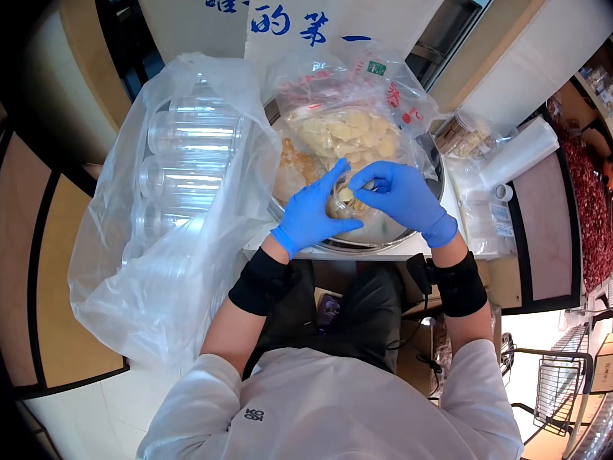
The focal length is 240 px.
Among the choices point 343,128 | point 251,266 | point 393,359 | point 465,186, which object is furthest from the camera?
point 465,186

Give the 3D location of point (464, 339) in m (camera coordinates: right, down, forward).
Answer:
(0.246, 0.177, 0.283)

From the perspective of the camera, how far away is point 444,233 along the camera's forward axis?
26.2cm

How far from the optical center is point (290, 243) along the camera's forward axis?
0.342 meters

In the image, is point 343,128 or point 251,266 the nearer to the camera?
point 251,266

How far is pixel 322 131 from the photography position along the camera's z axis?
0.469 m

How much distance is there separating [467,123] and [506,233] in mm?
368

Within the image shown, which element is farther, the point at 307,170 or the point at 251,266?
the point at 307,170

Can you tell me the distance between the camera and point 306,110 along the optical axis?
1.761 feet

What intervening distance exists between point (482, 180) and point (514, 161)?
135 millimetres

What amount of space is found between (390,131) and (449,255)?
33.2 cm

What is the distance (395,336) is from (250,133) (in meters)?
0.575

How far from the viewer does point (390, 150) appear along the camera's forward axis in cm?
49.3

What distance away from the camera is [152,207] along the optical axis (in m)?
0.364

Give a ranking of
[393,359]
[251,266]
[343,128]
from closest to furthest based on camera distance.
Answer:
[251,266], [343,128], [393,359]

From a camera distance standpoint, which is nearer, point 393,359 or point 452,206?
point 393,359

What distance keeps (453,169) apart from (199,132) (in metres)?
0.670

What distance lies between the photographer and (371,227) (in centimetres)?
50.8

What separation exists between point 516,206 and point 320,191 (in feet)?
2.298

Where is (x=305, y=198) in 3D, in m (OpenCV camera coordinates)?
(-0.001, -0.046, 0.351)

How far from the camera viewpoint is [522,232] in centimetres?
51.7

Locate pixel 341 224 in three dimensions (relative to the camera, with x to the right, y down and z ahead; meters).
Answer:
(0.053, -0.008, 0.359)

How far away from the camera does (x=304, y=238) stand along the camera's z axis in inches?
13.72
